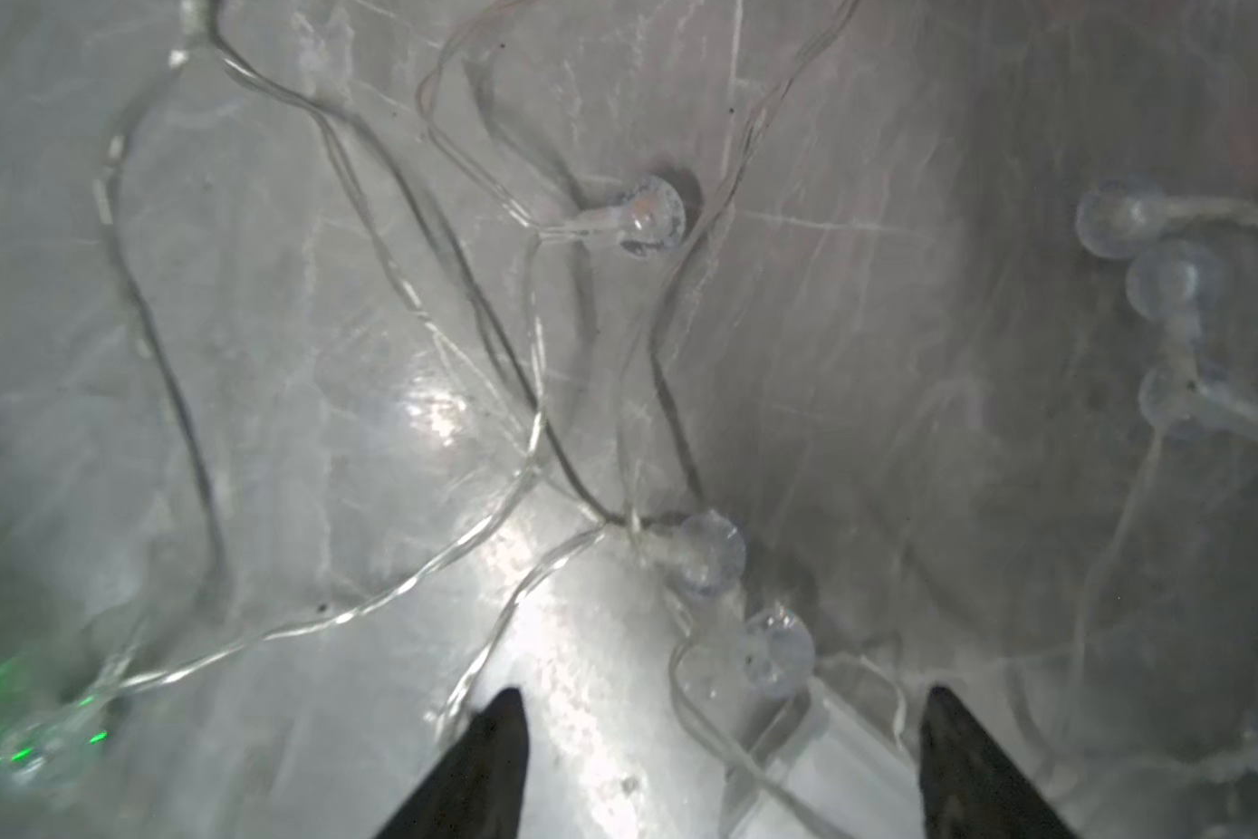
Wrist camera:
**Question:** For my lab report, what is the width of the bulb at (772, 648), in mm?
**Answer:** My estimate is 18 mm.

